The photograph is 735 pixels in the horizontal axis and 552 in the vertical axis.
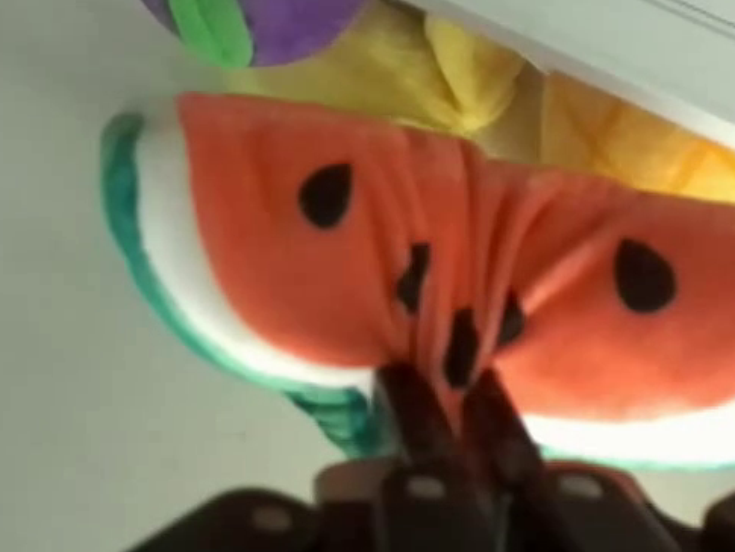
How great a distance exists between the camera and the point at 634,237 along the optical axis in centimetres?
17.1

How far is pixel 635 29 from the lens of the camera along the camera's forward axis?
213 mm

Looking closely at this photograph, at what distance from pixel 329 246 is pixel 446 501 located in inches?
2.01

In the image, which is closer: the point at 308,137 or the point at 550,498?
the point at 550,498

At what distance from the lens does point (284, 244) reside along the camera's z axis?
0.541 feet

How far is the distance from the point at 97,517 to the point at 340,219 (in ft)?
0.597

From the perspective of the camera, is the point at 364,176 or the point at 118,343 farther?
the point at 118,343

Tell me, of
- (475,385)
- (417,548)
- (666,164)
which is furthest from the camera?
(666,164)

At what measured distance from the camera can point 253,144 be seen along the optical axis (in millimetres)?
170

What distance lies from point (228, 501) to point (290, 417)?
0.727 ft

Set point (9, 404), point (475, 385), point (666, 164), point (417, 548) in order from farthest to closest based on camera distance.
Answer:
point (9, 404) > point (666, 164) > point (475, 385) > point (417, 548)

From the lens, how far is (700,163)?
0.221m

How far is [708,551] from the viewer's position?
12.5 centimetres

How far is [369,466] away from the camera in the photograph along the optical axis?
14.4 centimetres

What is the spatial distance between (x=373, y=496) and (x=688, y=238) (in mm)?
70

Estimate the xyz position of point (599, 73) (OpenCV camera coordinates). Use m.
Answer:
(0.041, -0.037, 0.210)

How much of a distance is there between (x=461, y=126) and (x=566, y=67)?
7.9 centimetres

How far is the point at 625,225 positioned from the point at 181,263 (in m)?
0.066

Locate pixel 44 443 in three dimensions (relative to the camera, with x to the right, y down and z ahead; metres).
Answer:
(-0.095, 0.049, 0.317)

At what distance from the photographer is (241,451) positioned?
33.4 centimetres

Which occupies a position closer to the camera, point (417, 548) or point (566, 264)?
point (417, 548)

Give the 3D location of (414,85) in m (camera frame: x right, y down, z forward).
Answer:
(0.011, -0.048, 0.286)

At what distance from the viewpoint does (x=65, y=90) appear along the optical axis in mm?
368
